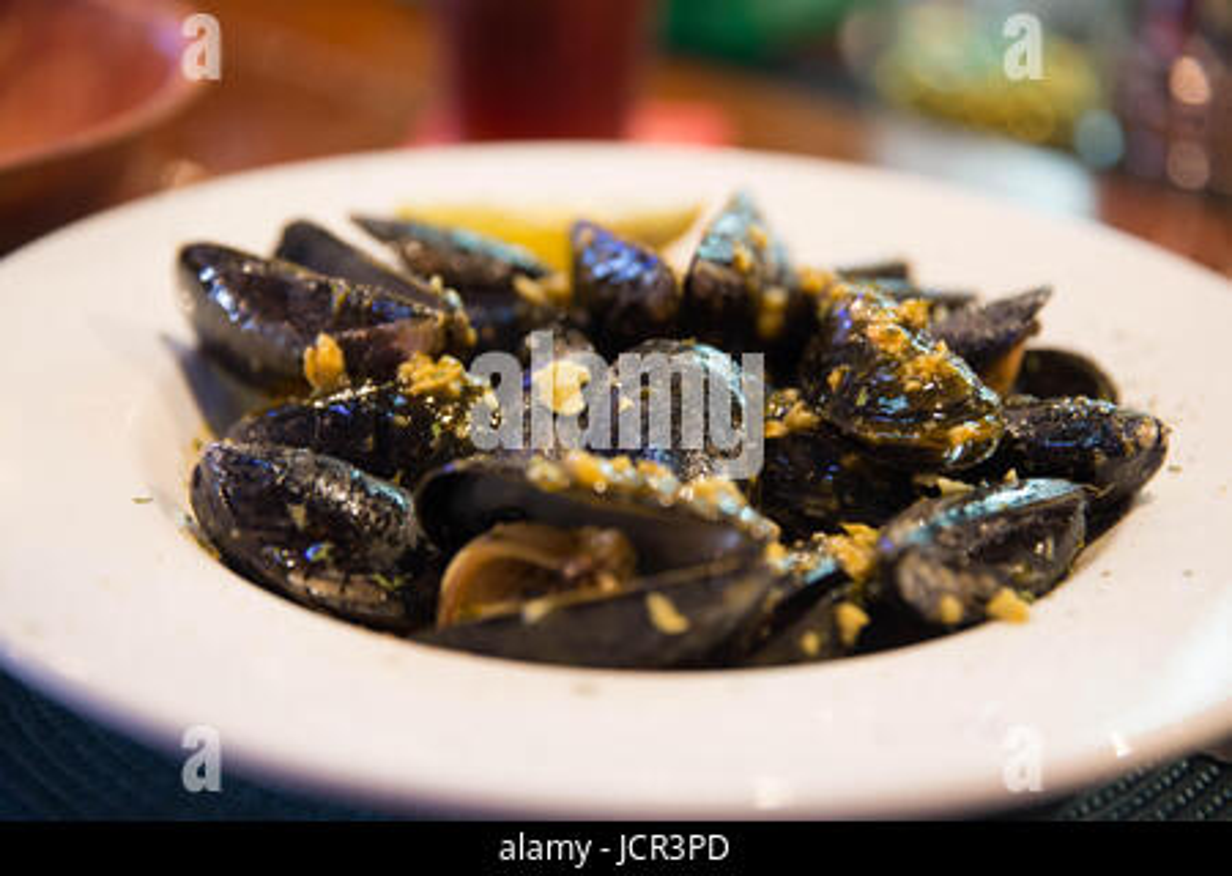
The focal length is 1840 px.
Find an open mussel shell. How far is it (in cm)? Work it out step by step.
Location: (603, 625)
Edges: (428, 526), (754, 609)
Size in pixels = √((754 - 428)² + (609 - 526)²) = 336 px
Real size ≈ 5.8 cm
Distance from the camera = focal length × real size / size in pixels = 1840 × 5.8 / 336 = 31.8 cm
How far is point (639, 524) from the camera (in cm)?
33.0
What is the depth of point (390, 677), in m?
0.306
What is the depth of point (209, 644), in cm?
31.3
